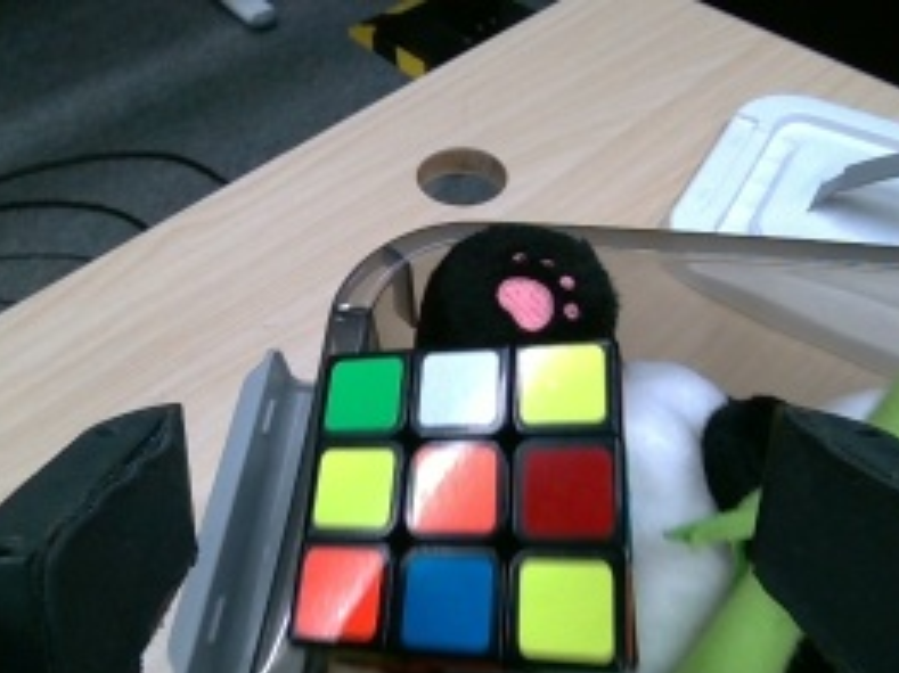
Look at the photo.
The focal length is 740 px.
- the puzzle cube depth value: 5 inches
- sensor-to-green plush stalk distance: 6 inches
